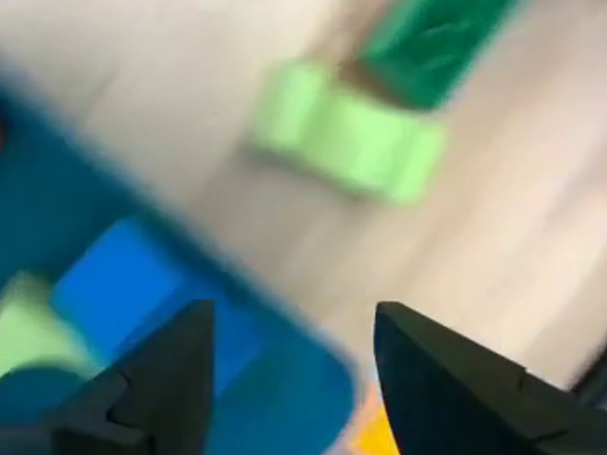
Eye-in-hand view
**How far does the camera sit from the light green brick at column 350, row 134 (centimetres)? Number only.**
19.6

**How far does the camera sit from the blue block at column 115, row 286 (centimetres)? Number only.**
14.3

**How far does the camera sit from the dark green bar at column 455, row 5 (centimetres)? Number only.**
18.7

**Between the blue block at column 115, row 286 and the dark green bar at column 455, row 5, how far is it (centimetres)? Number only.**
14.8

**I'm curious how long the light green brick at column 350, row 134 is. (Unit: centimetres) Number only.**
6.5

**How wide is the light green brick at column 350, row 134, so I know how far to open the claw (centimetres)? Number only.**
3.2

